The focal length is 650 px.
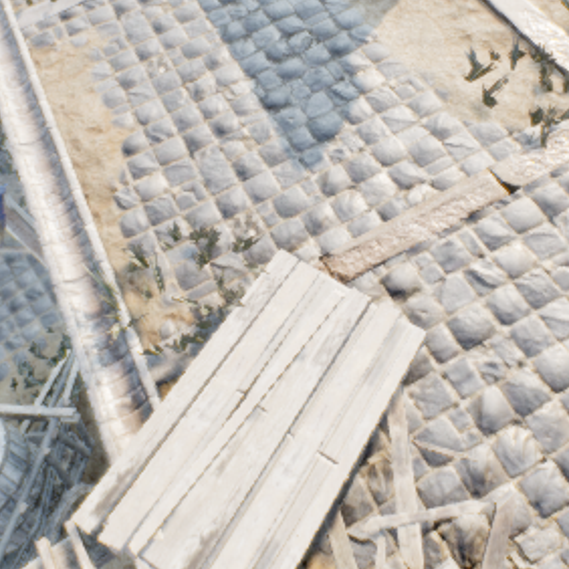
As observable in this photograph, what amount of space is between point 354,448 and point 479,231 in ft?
5.76

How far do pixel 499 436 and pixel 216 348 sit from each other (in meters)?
1.82

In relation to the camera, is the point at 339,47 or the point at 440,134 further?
the point at 339,47

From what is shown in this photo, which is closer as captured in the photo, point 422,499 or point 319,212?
point 422,499

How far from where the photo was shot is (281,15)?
228 inches

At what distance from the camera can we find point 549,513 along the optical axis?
12.2 feet

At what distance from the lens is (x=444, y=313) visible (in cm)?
429

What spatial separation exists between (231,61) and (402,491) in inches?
150

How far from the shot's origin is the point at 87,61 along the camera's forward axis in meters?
5.94

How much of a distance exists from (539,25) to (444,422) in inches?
136

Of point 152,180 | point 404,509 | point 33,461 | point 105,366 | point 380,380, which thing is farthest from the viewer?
point 33,461

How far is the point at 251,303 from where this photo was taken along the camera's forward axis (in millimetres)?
4432

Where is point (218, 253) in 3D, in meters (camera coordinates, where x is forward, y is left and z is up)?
(4.80, 0.47, 0.26)

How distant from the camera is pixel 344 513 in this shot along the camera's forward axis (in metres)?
3.92

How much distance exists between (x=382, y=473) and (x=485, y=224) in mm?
1826

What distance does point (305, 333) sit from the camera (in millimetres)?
4266

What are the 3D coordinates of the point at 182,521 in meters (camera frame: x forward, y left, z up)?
(3.87, 0.55, -1.28)

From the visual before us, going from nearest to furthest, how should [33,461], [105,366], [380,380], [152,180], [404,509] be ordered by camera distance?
[404,509], [380,380], [105,366], [152,180], [33,461]

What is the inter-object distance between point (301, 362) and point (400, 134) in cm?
201

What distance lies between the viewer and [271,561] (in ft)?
12.1

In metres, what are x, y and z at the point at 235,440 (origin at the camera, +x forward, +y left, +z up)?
(4.04, 0.28, -0.90)

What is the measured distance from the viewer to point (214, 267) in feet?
15.6

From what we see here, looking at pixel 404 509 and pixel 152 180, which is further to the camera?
pixel 152 180
